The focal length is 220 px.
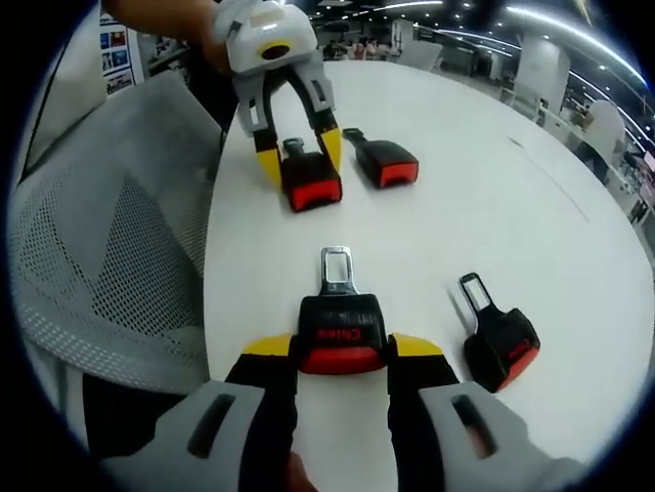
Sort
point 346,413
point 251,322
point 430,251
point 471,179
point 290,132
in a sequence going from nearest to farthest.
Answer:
point 346,413
point 251,322
point 430,251
point 471,179
point 290,132

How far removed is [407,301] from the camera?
0.500 ft

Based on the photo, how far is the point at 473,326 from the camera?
13.4 cm

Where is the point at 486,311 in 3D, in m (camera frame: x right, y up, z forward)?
(0.112, -0.047, 0.125)

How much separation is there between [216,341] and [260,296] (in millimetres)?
50

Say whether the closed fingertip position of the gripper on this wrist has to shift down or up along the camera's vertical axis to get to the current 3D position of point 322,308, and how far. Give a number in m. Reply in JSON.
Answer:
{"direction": "up", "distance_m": 0.025}

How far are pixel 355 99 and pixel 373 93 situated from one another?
0.279 feet

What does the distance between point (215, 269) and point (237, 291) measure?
3.5 centimetres

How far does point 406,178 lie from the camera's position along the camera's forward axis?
0.722 feet

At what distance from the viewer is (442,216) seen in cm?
20.9

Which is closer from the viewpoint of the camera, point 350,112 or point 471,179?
point 471,179

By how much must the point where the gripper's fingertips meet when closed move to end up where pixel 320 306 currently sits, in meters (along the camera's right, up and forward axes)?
(-0.012, 0.025, 0.002)

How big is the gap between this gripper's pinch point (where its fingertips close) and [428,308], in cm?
7.3

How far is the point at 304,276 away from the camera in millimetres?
168

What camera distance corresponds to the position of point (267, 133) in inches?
7.16

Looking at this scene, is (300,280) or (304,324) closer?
(304,324)

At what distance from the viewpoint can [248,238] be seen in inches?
7.60

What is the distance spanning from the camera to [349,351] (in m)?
0.108

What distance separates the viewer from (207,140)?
12.64 inches

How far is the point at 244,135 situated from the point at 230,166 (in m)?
0.114

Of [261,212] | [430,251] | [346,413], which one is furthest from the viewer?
[261,212]

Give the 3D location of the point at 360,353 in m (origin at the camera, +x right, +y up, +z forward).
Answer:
(0.015, -0.058, 0.107)

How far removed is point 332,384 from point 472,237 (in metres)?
0.189

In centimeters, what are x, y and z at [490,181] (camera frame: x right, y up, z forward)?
(24.0, 9.8, 25.9)

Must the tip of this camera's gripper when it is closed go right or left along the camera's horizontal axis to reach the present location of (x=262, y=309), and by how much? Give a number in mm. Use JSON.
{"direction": "left", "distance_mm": 57}

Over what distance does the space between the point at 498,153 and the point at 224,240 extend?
1.574 ft

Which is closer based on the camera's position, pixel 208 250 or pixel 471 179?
pixel 208 250
